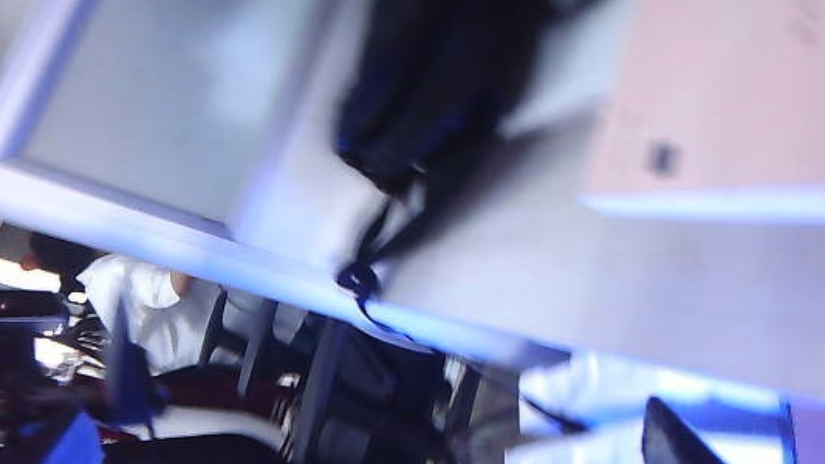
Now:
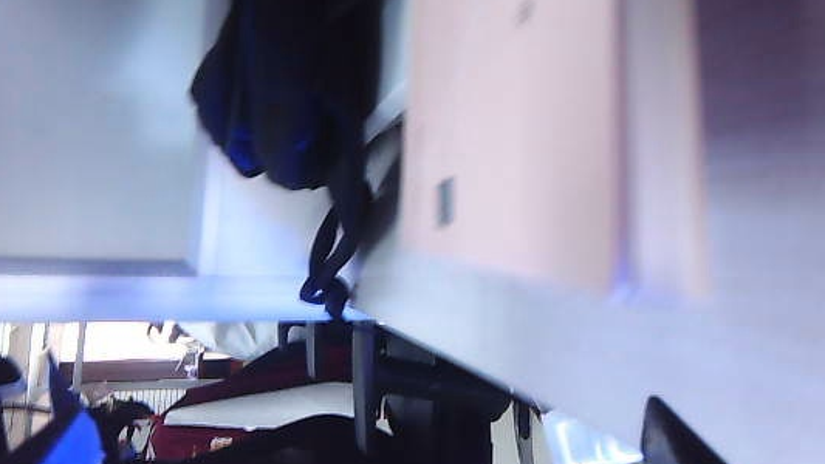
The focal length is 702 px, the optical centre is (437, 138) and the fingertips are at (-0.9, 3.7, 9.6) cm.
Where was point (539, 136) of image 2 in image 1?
[805, 103]
